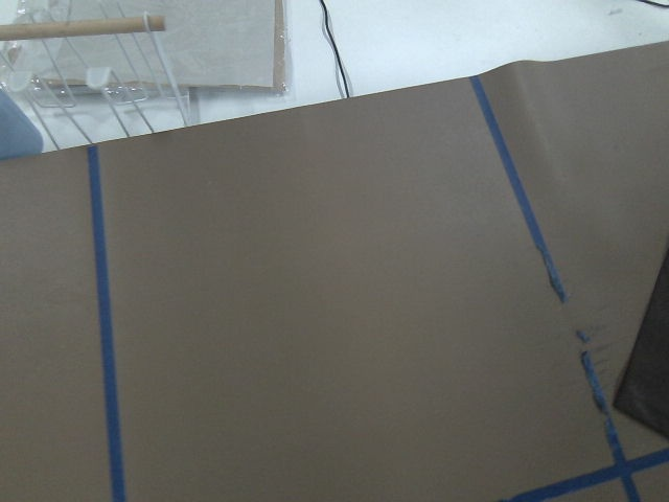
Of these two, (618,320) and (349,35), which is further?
(349,35)

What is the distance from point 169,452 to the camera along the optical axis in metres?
0.392

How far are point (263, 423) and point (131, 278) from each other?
6.87 inches

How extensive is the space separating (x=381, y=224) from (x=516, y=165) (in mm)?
157

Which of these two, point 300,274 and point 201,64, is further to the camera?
point 201,64

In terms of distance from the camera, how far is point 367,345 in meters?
0.429

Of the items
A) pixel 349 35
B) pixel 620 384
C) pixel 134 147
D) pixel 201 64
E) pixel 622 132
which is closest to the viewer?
pixel 620 384

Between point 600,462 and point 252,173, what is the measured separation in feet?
1.324

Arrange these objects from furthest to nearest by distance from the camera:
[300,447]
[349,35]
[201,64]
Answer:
[349,35]
[201,64]
[300,447]

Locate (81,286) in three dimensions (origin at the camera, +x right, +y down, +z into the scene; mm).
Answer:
(-226, 29, 432)

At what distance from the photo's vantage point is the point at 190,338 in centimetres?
42.3

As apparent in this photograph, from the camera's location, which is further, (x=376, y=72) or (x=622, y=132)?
(x=376, y=72)

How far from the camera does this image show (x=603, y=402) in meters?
0.425

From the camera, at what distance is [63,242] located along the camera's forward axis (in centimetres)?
44.4

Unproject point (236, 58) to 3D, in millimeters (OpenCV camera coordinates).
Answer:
(-126, -251, 623)

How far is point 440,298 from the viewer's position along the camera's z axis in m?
0.447

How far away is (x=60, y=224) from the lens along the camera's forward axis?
449 millimetres

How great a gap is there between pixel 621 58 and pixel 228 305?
0.512 meters

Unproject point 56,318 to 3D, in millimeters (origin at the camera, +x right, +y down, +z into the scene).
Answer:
(-242, 56, 422)

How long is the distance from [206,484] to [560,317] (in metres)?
0.340

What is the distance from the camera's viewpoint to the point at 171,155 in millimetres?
479

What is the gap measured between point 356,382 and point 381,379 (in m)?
0.021

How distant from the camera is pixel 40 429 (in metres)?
0.392
